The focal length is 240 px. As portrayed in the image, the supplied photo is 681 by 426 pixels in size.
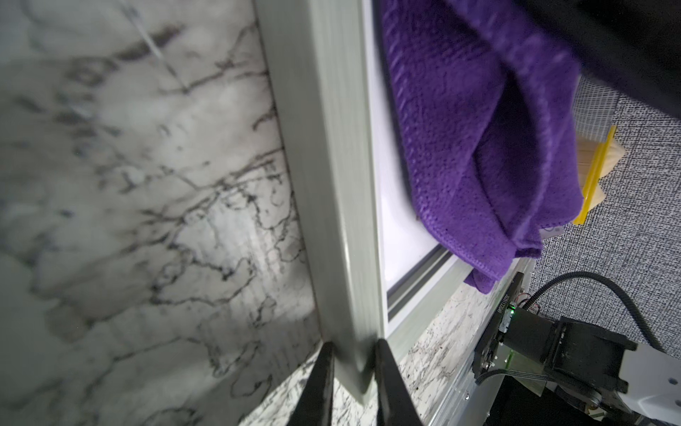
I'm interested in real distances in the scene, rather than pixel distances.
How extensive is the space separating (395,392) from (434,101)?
7.8 centimetres

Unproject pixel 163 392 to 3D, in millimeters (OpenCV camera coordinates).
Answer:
(-47, 43, 61)

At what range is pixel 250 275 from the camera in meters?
0.07

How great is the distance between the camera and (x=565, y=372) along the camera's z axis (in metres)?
0.31

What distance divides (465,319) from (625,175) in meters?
0.52

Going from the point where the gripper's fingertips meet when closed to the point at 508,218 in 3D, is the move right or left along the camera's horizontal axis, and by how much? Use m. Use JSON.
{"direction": "right", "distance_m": 0.084}

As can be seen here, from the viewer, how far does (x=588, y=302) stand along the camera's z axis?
0.60m

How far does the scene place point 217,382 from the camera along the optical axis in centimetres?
7.1

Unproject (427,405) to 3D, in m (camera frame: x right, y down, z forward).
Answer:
(0.083, 0.181, 0.242)

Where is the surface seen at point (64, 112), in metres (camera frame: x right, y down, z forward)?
(-0.046, -0.016, 0.039)

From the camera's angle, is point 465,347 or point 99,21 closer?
point 99,21

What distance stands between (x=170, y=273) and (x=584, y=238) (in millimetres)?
795

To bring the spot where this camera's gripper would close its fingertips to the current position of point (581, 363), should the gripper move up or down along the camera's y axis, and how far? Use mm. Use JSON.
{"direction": "down", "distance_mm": 127}

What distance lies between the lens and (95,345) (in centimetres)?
4.9

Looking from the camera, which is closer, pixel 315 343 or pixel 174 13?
pixel 174 13

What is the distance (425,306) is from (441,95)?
0.10 meters

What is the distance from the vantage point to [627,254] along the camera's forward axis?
524 millimetres

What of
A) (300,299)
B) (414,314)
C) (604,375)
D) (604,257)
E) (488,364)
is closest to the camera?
(300,299)

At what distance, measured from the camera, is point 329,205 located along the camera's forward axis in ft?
0.20

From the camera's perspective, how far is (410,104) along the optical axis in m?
0.07

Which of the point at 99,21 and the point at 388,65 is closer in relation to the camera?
the point at 99,21

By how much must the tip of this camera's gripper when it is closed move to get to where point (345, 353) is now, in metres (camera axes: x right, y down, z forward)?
(0.000, -0.005, -0.012)

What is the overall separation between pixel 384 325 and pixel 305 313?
29 millimetres

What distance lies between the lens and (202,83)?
0.05 meters

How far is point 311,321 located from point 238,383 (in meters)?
0.03

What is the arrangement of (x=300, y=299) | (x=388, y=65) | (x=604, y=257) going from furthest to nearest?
(x=604, y=257) > (x=300, y=299) > (x=388, y=65)

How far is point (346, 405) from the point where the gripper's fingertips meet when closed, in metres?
0.05
